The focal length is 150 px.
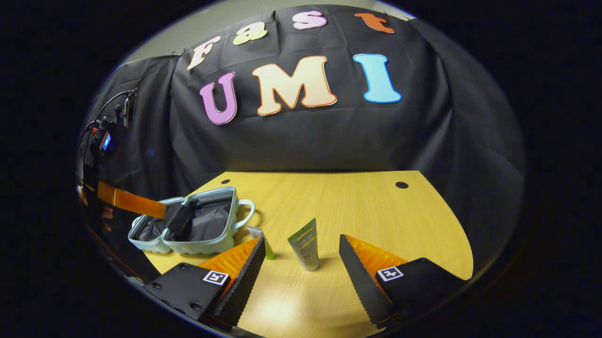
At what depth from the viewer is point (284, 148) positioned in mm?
732

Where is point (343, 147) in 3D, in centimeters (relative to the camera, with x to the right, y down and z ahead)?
(19.3, -14.0, 67.0)

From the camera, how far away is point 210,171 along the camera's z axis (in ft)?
3.025

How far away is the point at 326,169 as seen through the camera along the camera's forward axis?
734 mm

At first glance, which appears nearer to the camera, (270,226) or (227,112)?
(270,226)

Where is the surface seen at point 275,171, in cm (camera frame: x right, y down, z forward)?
(-14.0, -2.0, 80.4)

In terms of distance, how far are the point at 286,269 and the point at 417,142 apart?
800mm

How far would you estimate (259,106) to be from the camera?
2.170 ft

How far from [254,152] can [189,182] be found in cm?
73.8

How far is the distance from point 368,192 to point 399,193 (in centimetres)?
12.0

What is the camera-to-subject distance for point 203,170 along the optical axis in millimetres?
930

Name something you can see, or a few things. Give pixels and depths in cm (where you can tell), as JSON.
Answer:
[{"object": "suitcase", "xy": [197, 243], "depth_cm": 24.7}, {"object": "larger tube", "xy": [304, 243]}, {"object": "slim tube", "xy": [270, 253], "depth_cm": 28.5}]

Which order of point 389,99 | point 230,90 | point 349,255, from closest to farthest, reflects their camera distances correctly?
1. point 349,255
2. point 389,99
3. point 230,90

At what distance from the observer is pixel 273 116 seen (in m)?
0.674

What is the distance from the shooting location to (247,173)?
0.846m

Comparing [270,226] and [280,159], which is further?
[280,159]

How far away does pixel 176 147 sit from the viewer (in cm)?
88.0

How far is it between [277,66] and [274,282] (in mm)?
937
